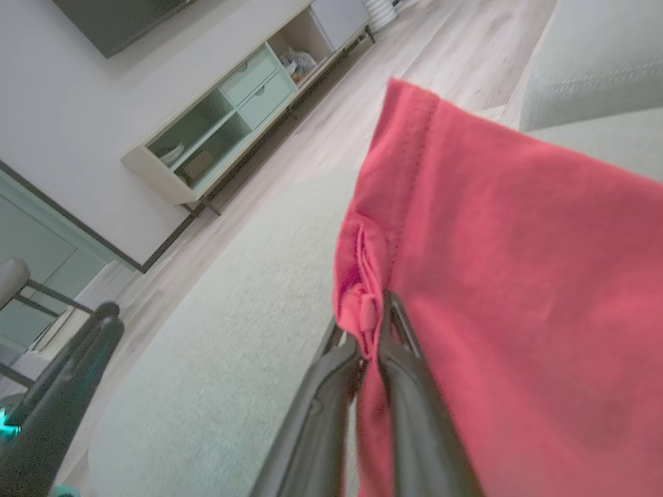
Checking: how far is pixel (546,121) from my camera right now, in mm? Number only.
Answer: 410
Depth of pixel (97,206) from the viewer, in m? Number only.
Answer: 1.932
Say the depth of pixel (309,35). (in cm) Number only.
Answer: 250.3
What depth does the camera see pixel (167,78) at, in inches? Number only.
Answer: 81.3
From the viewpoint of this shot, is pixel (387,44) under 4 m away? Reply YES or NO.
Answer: YES
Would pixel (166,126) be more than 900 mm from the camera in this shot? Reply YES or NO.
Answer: YES
